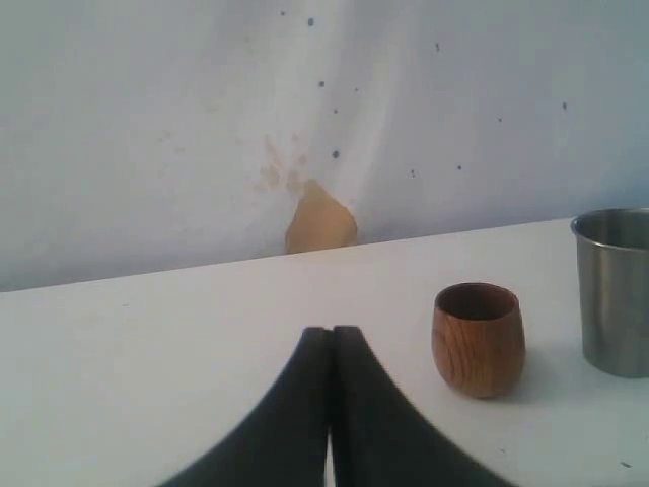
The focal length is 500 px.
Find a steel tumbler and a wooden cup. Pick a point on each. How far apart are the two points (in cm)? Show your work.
Steel tumbler: at (614, 290), depth ≈ 39.6 cm
Wooden cup: at (477, 338), depth ≈ 38.7 cm
Difference across the image ≈ 11.5 cm
Depth difference = 39.6 - 38.7 = 0.9 cm
Distance = sqrt(difference across the image^2 + depth difference^2) = sqrt(11.5^2 + 0.9^2) = 11.5 cm
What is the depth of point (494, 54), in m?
0.704
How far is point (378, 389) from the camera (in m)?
0.086
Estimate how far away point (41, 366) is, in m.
0.549
